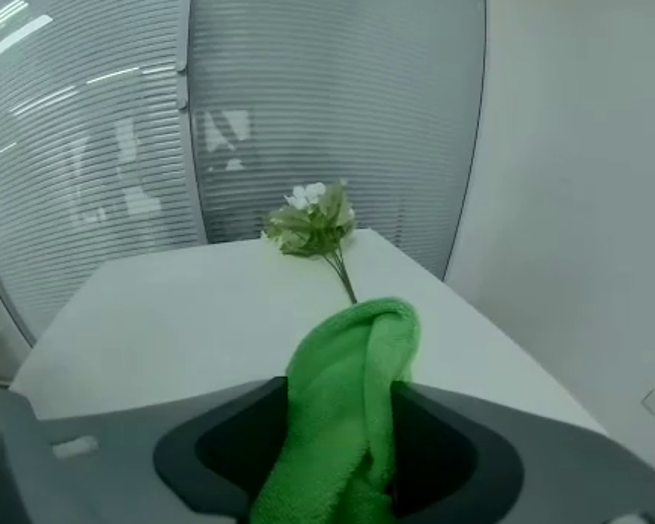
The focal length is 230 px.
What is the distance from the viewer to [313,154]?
2.195ft

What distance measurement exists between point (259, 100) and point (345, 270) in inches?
22.13

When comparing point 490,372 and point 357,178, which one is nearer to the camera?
point 490,372

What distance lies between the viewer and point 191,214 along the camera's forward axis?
63.5cm

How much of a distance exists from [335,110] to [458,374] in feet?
2.385

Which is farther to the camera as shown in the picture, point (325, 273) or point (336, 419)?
point (325, 273)

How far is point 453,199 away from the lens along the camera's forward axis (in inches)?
34.73

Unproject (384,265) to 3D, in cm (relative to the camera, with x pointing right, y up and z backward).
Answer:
(9.2, -0.6, -36.0)

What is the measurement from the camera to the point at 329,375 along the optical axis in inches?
3.43

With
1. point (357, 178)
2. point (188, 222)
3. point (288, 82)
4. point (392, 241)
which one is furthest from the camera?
point (392, 241)

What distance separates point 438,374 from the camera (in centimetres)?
18.1

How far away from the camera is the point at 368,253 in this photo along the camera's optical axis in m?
0.398

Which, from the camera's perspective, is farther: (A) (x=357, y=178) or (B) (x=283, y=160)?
(A) (x=357, y=178)

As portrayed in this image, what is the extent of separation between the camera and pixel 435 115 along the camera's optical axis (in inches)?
27.52

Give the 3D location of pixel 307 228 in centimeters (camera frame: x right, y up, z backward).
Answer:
(-3.1, 5.3, -35.3)

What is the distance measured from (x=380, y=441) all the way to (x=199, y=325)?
0.768 feet

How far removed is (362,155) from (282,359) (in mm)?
690

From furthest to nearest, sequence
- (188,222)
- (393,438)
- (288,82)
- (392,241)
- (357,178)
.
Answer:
(392,241), (357,178), (188,222), (288,82), (393,438)

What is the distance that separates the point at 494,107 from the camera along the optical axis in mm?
679

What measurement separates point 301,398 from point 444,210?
0.995 meters

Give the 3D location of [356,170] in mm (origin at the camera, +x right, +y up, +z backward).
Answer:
(93, 304, -726)

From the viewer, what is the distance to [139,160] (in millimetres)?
522

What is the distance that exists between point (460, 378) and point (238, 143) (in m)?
0.724
